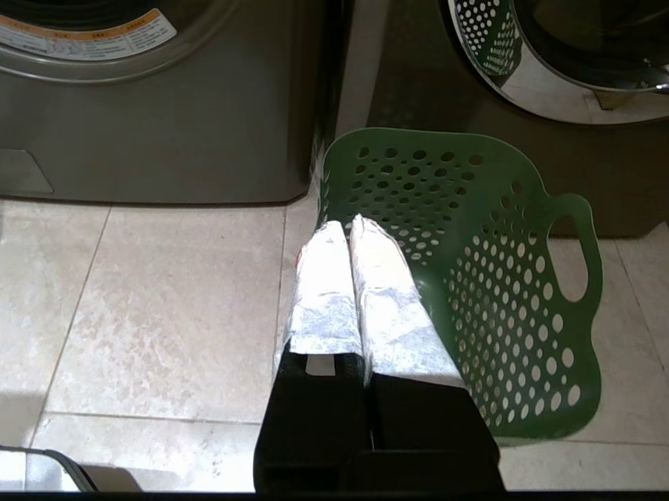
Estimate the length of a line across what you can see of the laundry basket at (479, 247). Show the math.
True span ≈ 38.1 cm
Opposite edges: (380, 128), (601, 392)
Apparent span = √((601 − 380)² + (392 − 128)²) = 344 px
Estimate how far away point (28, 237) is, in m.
0.802
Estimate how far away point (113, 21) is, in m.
0.584
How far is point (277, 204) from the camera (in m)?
0.887
